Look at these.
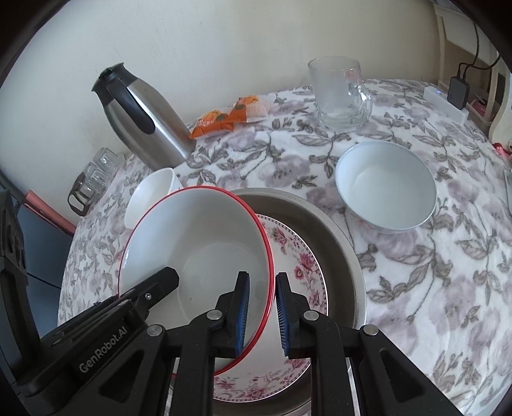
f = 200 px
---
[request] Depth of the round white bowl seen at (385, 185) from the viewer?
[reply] approx. 7.5 in
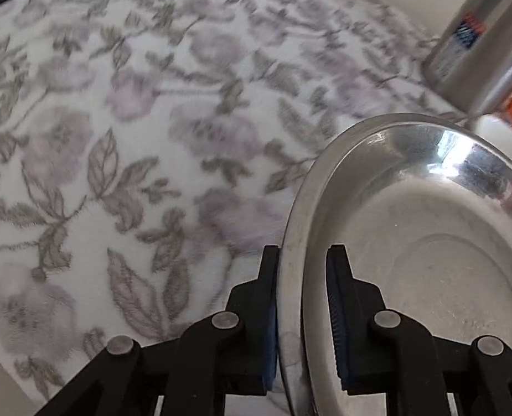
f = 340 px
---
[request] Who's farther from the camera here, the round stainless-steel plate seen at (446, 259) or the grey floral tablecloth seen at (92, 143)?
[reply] the grey floral tablecloth
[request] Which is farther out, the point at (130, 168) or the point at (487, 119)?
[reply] the point at (487, 119)
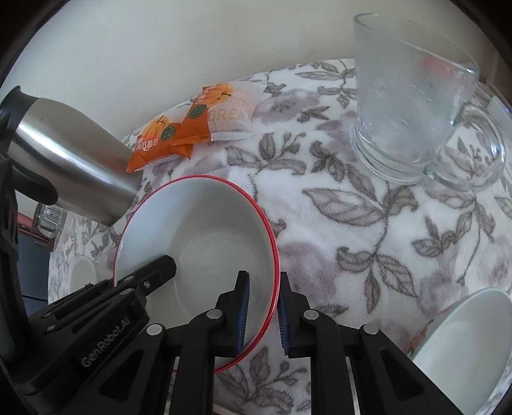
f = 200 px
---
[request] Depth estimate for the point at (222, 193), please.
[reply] approx. 5.0 in
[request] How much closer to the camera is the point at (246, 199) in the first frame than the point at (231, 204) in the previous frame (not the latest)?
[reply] 1.6 in
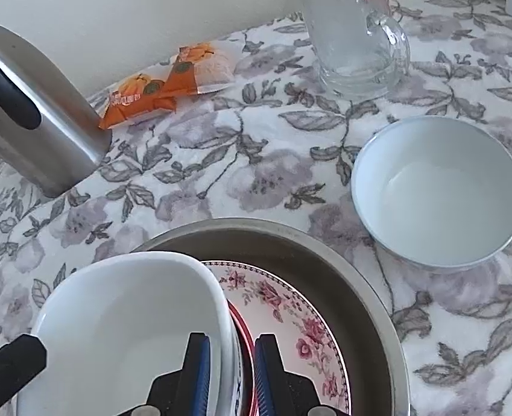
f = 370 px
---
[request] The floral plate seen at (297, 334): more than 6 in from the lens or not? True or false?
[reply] true
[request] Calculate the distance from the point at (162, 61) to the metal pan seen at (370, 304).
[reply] approx. 20.4 in
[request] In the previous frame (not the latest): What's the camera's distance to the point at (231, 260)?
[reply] approx. 6.0 in
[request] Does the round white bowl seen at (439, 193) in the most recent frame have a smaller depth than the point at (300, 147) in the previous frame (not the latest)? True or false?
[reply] false
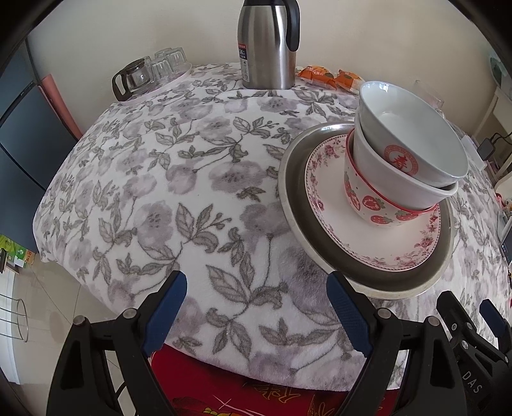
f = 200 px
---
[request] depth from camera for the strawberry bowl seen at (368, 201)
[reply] approx. 6.0 in
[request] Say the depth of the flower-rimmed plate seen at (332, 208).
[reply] approx. 7.9 in
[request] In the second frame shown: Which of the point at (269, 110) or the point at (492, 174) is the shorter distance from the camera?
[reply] the point at (492, 174)
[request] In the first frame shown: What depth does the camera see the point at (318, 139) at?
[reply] approx. 11.1 in
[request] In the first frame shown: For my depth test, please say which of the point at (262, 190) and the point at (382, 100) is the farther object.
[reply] the point at (382, 100)
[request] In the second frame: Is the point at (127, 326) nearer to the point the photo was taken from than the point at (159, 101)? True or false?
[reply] true
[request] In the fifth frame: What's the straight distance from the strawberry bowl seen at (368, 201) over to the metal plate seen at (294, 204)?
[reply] approx. 2.7 in
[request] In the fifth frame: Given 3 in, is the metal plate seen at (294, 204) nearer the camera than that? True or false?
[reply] false
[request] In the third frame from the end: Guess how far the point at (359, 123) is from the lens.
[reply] approx. 5.0 in
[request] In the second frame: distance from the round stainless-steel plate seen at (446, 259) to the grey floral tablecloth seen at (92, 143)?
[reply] approx. 10.1 in
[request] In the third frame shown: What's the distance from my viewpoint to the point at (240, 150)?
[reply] approx. 7.2 in
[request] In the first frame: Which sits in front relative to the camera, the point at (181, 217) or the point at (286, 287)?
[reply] the point at (286, 287)
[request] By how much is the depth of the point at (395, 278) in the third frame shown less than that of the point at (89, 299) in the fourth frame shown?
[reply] 2.1 in
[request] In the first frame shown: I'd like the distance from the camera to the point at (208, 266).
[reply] approx. 6.2 in
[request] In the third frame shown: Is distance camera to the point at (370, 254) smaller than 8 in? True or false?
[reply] true
